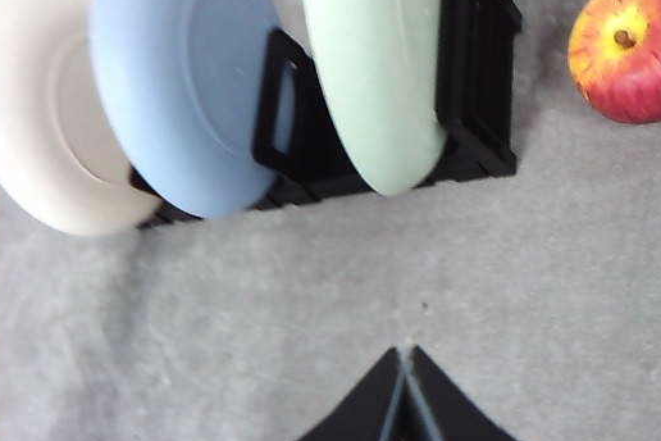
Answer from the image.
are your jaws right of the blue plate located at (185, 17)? Yes
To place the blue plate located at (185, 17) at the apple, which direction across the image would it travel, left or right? Right
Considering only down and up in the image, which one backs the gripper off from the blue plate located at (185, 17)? Down
